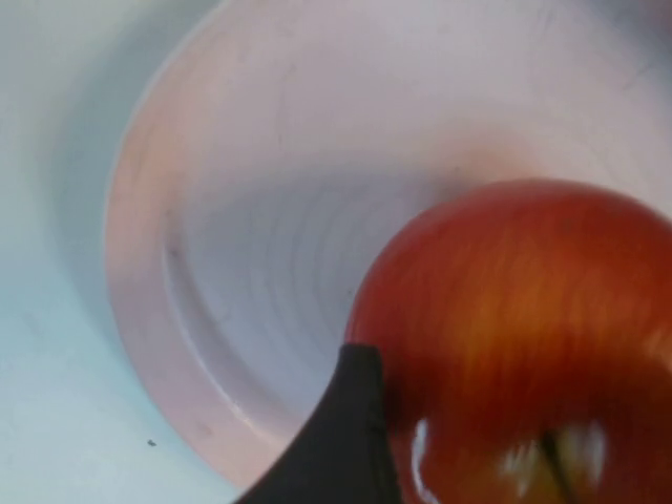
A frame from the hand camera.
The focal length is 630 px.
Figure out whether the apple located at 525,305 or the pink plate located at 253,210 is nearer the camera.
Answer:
the apple
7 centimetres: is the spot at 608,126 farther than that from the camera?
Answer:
yes
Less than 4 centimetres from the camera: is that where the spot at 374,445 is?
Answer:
no
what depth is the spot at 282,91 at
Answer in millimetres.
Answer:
164 millimetres
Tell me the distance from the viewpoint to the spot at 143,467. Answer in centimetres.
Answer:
23.4 centimetres
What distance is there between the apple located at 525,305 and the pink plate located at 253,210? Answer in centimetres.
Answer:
9.5 centimetres
